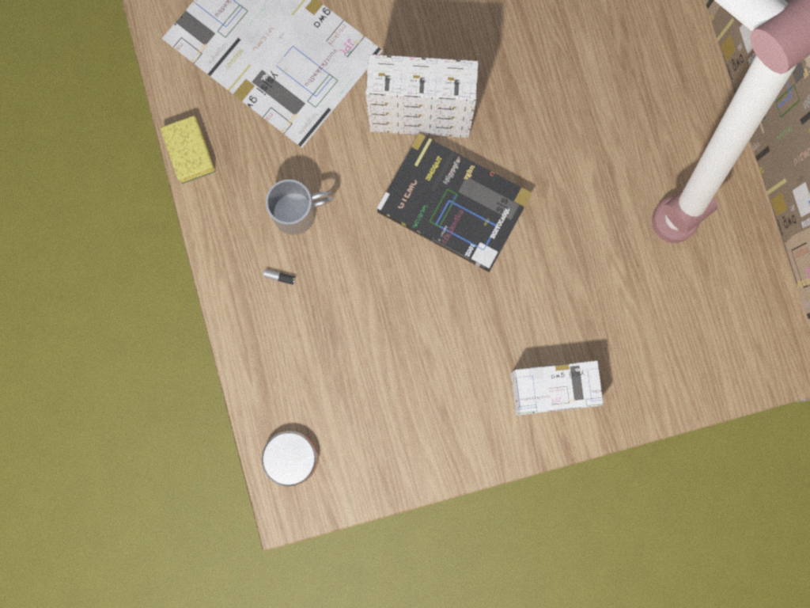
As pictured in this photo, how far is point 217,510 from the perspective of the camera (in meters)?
2.461

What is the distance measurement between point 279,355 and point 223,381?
9.8 cm

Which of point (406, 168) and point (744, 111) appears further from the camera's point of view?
point (406, 168)

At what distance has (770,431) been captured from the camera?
2.479 metres

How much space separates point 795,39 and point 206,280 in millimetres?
1011

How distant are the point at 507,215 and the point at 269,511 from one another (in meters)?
0.596

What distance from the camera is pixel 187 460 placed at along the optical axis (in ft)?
8.119

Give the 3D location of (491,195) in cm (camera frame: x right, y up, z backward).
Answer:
(13.8, 17.1, -177.7)

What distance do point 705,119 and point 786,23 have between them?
2.394 ft

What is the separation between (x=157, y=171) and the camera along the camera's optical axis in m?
2.556

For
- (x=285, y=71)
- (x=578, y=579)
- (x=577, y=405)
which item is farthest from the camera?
(x=578, y=579)

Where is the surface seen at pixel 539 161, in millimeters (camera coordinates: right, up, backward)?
(218, 232, -1816)

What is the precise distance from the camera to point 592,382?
5.548 ft

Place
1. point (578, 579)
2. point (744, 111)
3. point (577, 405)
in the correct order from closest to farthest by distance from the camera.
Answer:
point (744, 111), point (577, 405), point (578, 579)

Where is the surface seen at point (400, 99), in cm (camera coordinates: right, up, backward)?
(-0.6, 30.0, -164.0)

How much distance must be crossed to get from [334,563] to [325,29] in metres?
1.183

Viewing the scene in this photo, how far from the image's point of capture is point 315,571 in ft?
8.018

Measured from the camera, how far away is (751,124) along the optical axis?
1311 mm

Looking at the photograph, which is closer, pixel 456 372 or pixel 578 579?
pixel 456 372

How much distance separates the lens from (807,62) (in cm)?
154.3

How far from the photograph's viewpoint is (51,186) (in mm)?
2553

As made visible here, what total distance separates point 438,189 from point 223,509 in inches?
40.75
